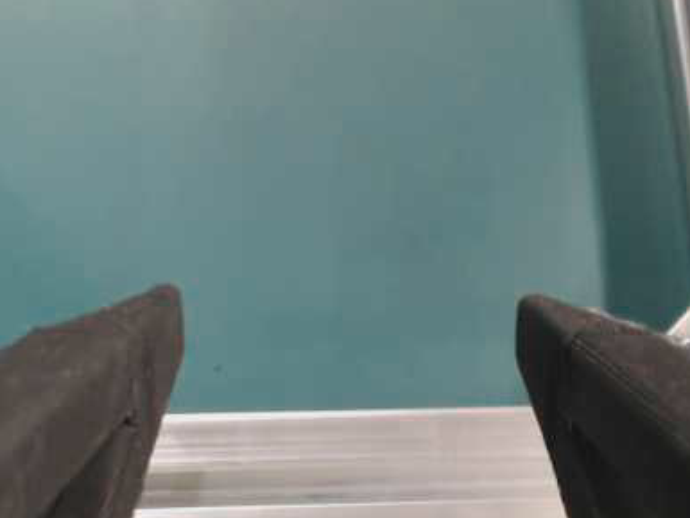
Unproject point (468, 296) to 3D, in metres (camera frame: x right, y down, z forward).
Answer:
(0.029, 0.009, 0.272)

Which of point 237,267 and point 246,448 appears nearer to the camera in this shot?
point 246,448

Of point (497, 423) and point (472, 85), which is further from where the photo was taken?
point (472, 85)

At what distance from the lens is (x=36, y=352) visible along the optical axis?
0.412ft

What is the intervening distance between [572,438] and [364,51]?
175mm

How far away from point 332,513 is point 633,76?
143 mm

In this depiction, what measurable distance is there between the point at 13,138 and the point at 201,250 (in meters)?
0.055

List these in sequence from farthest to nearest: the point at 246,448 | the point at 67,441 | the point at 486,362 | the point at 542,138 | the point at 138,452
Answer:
the point at 542,138 > the point at 486,362 > the point at 246,448 > the point at 138,452 > the point at 67,441

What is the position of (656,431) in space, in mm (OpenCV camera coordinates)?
(30, 17, 111)

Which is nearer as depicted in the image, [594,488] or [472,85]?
[594,488]

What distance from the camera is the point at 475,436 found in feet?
0.763

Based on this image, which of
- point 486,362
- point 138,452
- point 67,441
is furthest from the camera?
point 486,362

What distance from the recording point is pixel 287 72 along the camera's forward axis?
0.289 m

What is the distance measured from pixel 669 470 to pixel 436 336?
0.164 metres

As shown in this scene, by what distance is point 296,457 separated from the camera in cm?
23.0

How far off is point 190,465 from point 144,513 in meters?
0.013

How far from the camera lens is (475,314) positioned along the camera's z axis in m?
0.271

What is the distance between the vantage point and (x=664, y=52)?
0.299 meters

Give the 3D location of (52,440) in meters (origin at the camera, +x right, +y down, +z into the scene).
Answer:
(-0.028, 0.017, 0.108)

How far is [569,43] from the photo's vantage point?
0.298 metres

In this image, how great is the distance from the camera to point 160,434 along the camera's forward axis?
0.230 metres

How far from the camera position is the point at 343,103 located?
288 mm

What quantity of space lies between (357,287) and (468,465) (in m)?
0.057
